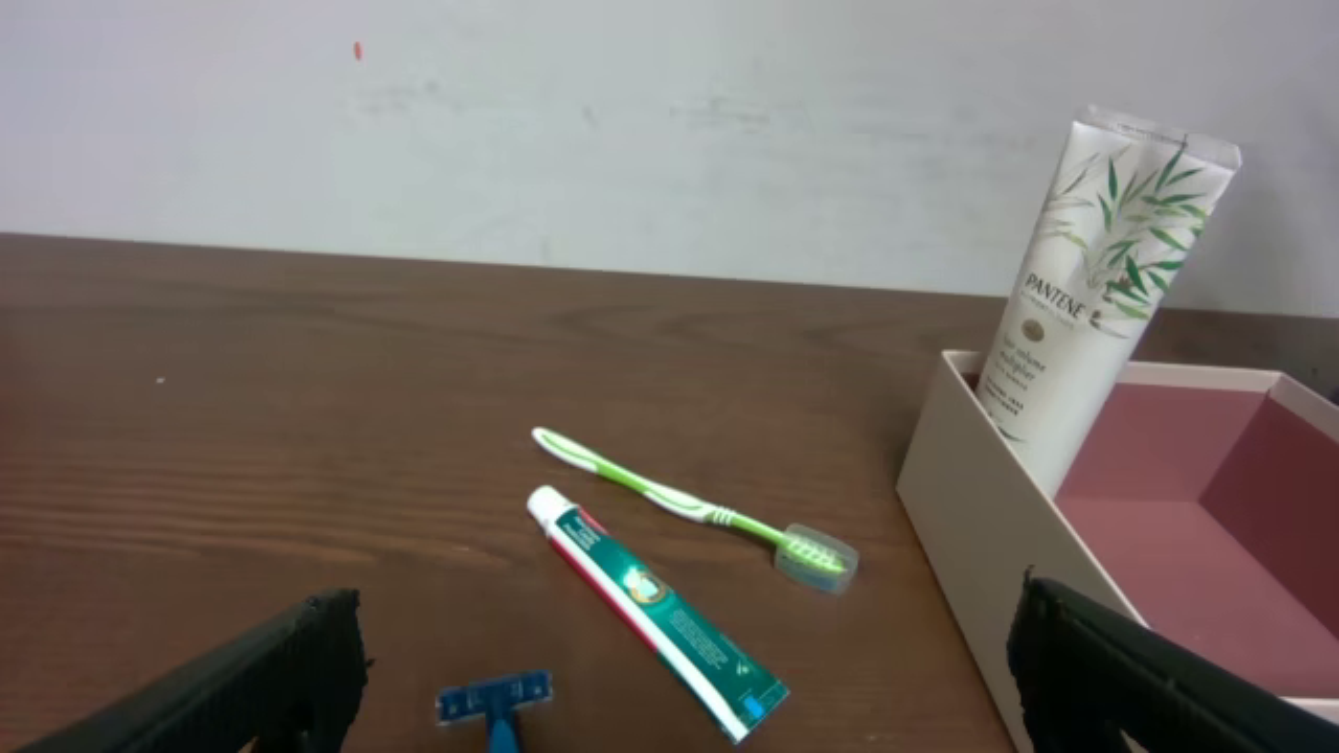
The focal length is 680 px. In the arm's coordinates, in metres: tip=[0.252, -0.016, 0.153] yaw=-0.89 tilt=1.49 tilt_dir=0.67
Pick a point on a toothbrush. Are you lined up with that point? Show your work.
Toothbrush: at (816, 561)
Where the gripper would land if it went straight down: below the image
Error right in the image ≈ 0.085 m
Error up in the image ≈ 0.163 m
Image right, in the arm's axes = (cos(yaw), sin(yaw)) = (cos(-0.89), sin(-0.89)) = (0.629, -0.777)
Image up, in the arm's axes = (-sin(yaw), cos(yaw)) = (0.777, 0.629)
Move = error right × image right + error up × image up = 0.085 × (0.629, -0.777) + 0.163 × (0.777, 0.629) = (0.180, 0.036) m
New position = tip + move = (0.252, -0.016) + (0.180, 0.036) = (0.432, 0.020) m
Distance to move = √(0.180² + 0.036²) = 0.184 m
Lined up (within 0.02 m)? 0.184 ≥ 0.02, so no
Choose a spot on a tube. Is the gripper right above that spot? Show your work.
Tube: at (1145, 174)
Where the gripper would land if it went straight down: below the image
Error right in the image ≈ 0.168 m
Error up in the image ≈ 0.182 m
Image right, in the arm's axes = (cos(yaw), sin(yaw)) = (cos(-0.89), sin(-0.89)) = (0.629, -0.777)
Image up, in the arm's axes = (-sin(yaw), cos(yaw)) = (0.777, 0.629)
Move = error right × image right + error up × image up = 0.168 × (0.629, -0.777) + 0.182 × (0.777, 0.629) = (0.247, -0.016) m
New position = tip + move = (0.252, -0.016) + (0.247, -0.016) = (0.499, -0.032) m
Distance to move = √(0.247² + (-0.016)²) = 0.248 m
Lined up (within 0.02 m)? 0.248 ≥ 0.02, so no
